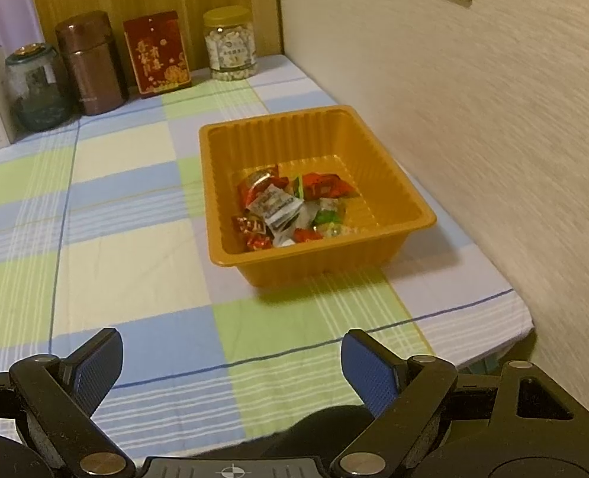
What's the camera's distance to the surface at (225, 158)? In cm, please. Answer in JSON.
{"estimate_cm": 58.8}
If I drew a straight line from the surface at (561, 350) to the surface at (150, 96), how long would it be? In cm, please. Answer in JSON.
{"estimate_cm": 80.9}
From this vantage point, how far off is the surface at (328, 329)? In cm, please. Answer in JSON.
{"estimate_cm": 40.3}
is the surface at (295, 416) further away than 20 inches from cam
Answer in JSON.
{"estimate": false}
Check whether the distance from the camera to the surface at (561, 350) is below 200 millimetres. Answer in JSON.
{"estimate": false}
